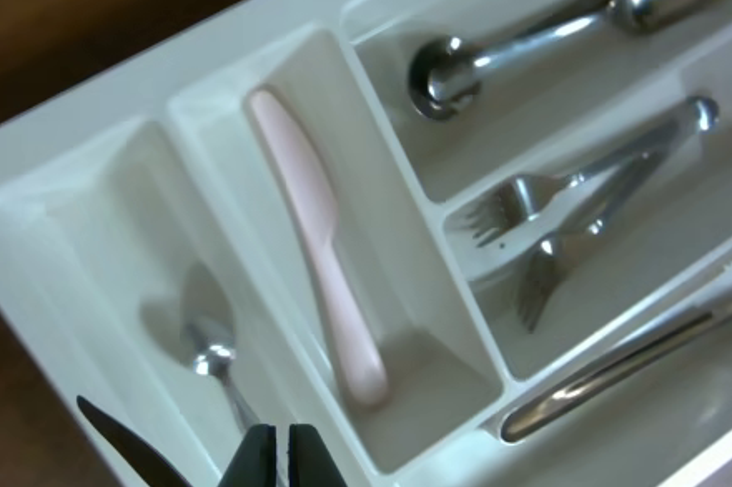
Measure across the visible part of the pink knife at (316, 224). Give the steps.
Physical size ≈ 17.1 cm
Edge pixels: (273, 94), (376, 404)
Apparent size = √((376 - 273)² + (404 - 94)²) = 327 px
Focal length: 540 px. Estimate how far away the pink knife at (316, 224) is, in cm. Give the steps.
Distance = focal length · physical size / apparent size = 540 · 17.1 / 327 = 28.2 cm
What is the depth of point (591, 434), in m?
0.333
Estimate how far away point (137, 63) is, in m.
0.211
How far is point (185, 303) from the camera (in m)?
0.271
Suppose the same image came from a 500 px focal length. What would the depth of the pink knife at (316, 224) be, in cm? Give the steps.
Distance = focal length · physical size / apparent size = 500 · 17.1 / 327 = 26.1 cm
